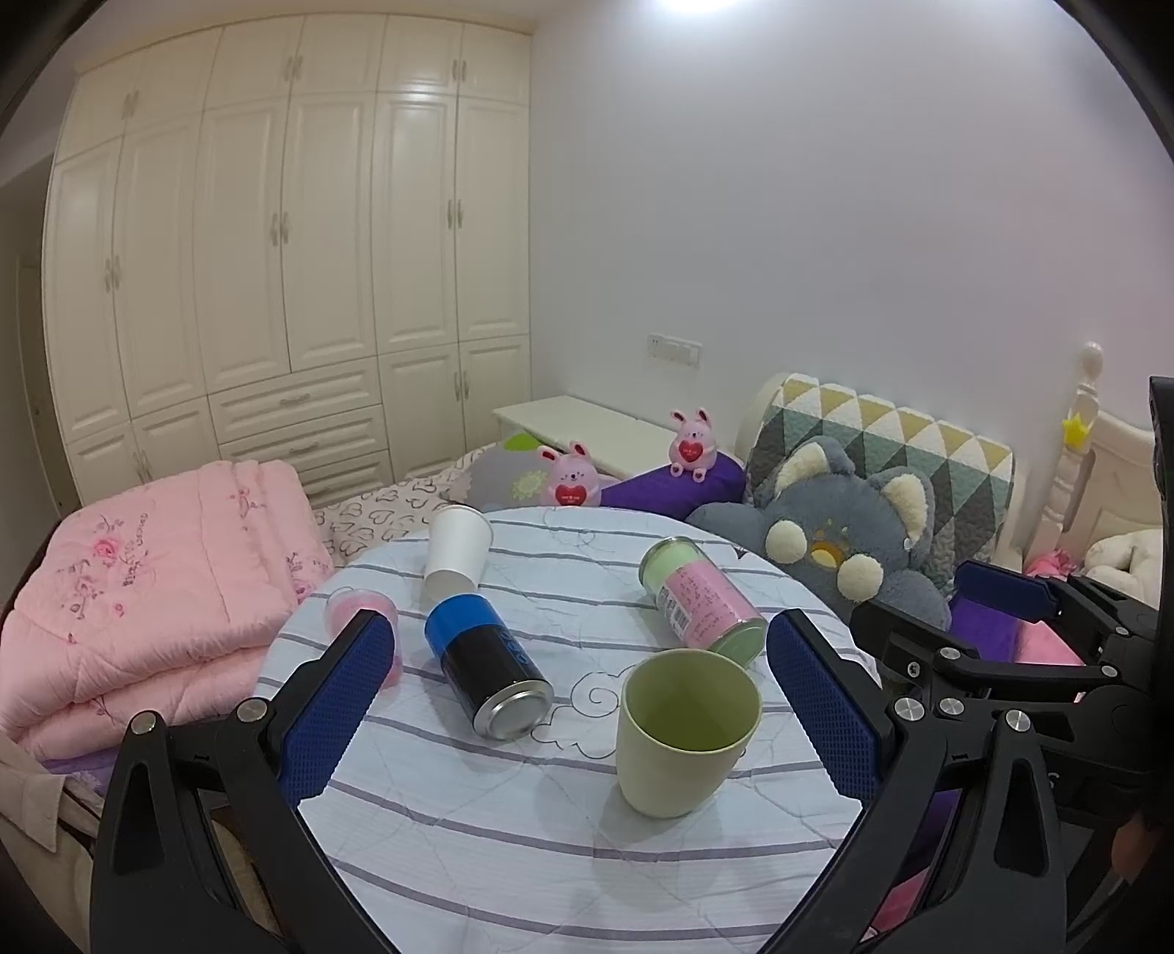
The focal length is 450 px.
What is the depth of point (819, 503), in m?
0.841
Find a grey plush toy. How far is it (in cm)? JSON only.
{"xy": [853, 538], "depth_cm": 76.6}
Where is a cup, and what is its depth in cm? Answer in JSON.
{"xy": [690, 707], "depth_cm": 26.0}
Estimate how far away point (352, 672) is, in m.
0.088
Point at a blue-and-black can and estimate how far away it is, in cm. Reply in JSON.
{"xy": [491, 674], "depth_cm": 28.6}
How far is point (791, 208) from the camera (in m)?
0.995
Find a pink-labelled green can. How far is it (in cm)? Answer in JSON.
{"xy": [706, 610], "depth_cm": 34.3}
